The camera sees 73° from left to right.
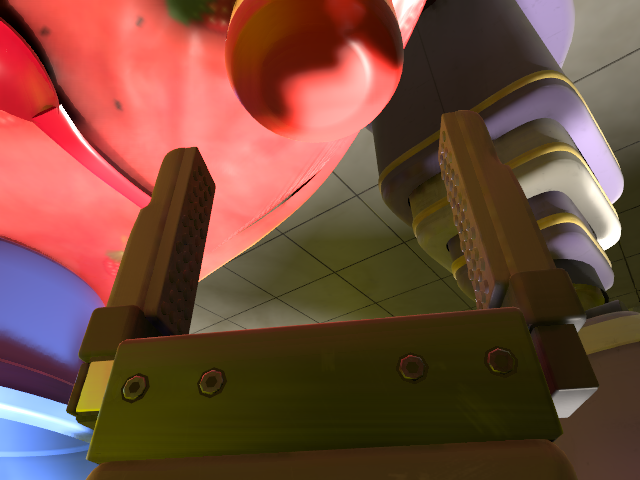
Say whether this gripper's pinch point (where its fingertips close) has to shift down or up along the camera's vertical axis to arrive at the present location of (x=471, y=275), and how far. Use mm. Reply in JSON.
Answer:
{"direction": "down", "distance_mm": 34}

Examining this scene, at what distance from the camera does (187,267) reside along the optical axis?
0.109 meters

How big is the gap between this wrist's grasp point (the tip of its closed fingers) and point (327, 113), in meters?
0.033

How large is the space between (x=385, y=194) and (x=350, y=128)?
1.391ft

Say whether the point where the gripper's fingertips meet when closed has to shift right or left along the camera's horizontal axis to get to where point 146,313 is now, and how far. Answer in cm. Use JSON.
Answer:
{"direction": "left", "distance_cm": 3.7}

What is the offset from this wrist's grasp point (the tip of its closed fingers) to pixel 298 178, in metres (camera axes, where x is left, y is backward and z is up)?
(0.013, -0.135, 0.011)

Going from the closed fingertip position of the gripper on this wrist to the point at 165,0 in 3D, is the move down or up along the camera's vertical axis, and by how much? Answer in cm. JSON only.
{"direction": "up", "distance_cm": 7.5}

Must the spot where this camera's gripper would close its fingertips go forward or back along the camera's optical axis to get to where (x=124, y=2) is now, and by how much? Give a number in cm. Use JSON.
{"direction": "forward", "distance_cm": 5.4}

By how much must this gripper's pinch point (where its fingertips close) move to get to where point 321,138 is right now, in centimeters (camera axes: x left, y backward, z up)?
(-0.1, -3.8, 1.3)

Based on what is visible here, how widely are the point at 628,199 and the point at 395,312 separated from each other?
94.7cm

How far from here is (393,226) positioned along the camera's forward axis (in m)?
1.429

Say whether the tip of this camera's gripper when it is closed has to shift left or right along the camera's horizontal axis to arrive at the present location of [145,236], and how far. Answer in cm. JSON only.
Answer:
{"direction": "left", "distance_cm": 4.2}

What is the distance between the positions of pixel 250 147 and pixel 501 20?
474 millimetres

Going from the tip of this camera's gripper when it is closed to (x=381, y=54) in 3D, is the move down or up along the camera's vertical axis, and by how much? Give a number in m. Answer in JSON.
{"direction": "up", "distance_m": 0.034}

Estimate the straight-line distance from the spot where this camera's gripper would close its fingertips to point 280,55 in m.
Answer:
0.036

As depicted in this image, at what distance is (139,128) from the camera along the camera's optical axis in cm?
23.2

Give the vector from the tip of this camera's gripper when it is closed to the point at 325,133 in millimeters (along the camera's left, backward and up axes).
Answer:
(-2, -35, 14)

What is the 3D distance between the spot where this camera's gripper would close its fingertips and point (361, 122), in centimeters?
4.0

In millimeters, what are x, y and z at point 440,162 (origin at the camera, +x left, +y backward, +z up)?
(-34, -123, 22)

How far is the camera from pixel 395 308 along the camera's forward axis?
186.7 centimetres
